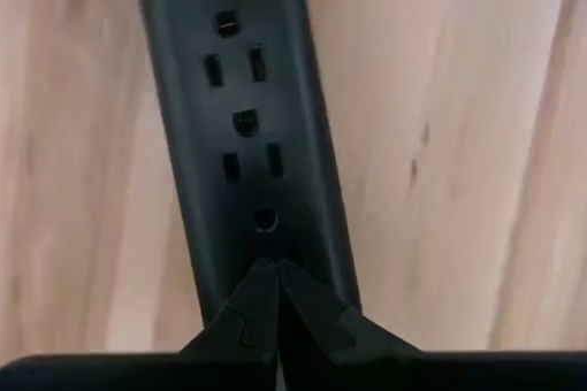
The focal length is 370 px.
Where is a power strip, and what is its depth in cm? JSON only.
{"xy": [254, 137], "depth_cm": 10.5}
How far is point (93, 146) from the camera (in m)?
0.132
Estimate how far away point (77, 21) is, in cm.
12.8
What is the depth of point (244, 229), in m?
0.106
